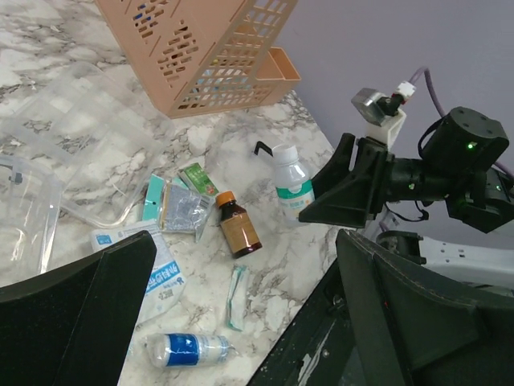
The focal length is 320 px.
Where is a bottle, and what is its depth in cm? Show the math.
Location: (242, 237)
Endpoints: (221, 193), (248, 252)
Apparent size = √((248 − 221)² + (252 − 193)²) = 65 px
Real size ≈ 9.7 cm
Depth = focal length × real size ÷ apparent size = 320 × 9.7 ÷ 65 = 47.8 cm
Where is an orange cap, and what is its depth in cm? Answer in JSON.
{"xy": [223, 197], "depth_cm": 47.3}
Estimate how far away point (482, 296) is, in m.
0.069
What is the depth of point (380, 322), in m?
0.098
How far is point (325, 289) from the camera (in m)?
0.572
